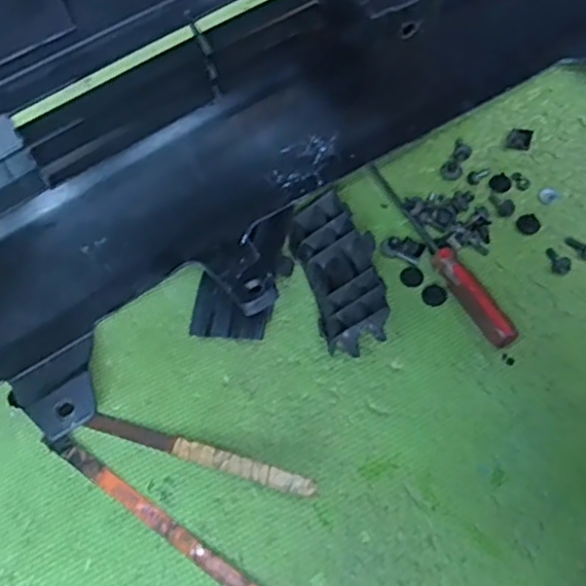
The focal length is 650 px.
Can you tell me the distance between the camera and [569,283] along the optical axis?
20.80 inches

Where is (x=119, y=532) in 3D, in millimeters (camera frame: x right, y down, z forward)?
(-114, 158, 444)

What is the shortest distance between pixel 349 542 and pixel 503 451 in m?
0.132

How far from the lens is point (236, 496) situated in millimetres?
458

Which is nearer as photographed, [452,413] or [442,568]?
[442,568]

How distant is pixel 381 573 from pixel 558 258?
11.38 inches

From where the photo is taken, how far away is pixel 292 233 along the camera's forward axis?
0.569 meters

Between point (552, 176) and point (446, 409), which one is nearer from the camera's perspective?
point (446, 409)

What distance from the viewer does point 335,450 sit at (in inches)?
18.76

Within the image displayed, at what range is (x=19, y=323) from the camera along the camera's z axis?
53.5cm

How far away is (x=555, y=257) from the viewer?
539 mm

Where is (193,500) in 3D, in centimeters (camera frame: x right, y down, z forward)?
(-6.7, 14.2, 45.5)

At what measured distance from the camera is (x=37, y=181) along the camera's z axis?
1.573ft

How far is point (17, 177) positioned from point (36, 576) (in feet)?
0.882

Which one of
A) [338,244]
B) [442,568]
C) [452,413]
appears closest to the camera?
[442,568]

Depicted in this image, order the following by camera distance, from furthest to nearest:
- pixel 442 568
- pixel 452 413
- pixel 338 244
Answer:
pixel 338 244 → pixel 452 413 → pixel 442 568

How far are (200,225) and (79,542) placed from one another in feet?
0.852

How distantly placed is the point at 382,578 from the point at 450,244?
10.68 inches

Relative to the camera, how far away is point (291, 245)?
22.26 inches

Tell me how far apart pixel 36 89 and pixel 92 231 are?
14.2cm

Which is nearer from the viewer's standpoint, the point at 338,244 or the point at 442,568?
the point at 442,568

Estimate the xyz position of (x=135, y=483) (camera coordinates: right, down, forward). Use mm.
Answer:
(-108, 131, 460)

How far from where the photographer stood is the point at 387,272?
0.552 m
